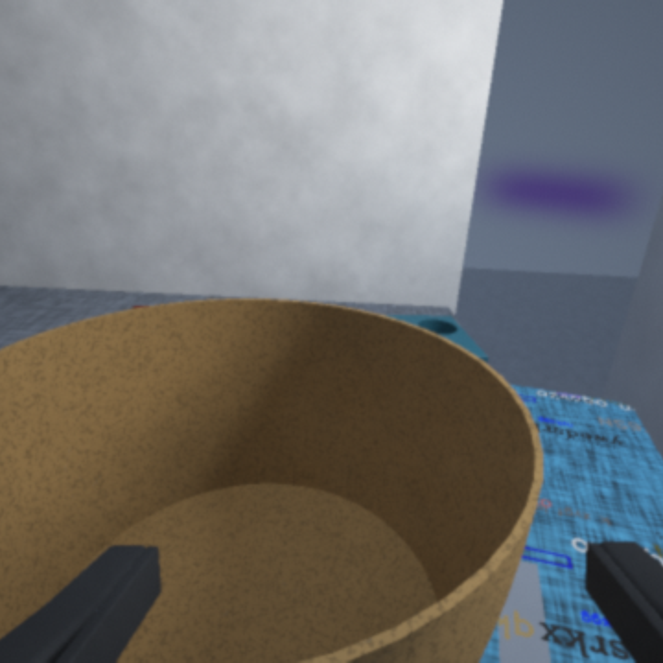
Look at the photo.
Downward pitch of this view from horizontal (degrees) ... 22
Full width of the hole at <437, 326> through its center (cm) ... 4.0
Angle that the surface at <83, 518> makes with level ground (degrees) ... 79
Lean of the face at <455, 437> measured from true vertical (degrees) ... 5
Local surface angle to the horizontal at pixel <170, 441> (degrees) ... 81
